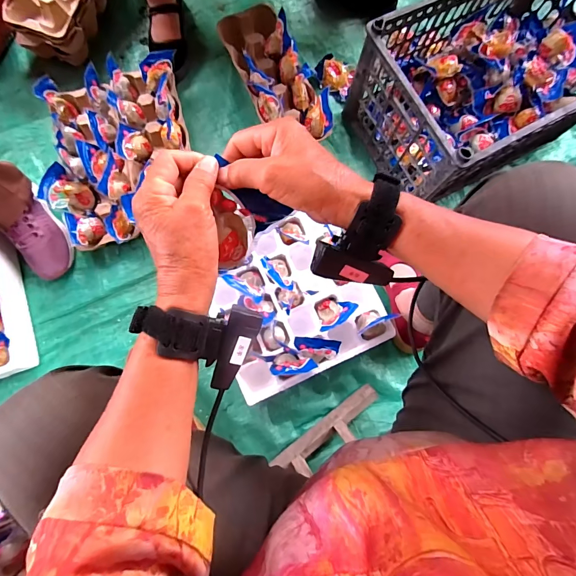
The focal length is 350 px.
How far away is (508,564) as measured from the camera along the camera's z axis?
0.614 ft

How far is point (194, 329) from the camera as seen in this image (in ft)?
0.89

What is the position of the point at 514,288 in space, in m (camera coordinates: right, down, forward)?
(0.165, -0.001, 0.262)

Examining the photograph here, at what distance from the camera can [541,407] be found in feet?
1.07

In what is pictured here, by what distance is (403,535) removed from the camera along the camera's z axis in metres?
0.18

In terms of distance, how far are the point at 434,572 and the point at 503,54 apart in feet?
3.27

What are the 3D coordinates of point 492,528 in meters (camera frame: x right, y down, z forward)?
(0.114, 0.134, 0.206)

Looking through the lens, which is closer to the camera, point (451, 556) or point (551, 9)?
point (451, 556)

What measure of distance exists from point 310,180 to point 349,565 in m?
0.26

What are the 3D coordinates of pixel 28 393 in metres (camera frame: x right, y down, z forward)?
(-0.222, 0.089, 0.303)

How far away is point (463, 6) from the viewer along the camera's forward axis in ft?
2.34

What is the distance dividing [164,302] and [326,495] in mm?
183

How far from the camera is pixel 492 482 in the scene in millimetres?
232

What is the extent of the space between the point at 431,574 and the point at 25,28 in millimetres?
1114

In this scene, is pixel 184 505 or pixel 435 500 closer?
pixel 435 500

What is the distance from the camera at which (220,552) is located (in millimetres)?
315

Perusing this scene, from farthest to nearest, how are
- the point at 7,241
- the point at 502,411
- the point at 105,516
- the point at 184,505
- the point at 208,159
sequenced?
the point at 7,241 → the point at 502,411 → the point at 208,159 → the point at 184,505 → the point at 105,516

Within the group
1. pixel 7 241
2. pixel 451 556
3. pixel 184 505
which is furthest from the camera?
pixel 7 241

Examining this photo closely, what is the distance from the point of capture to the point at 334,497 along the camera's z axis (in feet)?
0.82

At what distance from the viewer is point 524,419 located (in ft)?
1.07

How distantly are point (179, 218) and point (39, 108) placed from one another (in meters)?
0.88

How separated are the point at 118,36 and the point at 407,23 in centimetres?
72.7

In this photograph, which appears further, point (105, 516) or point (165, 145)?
point (165, 145)
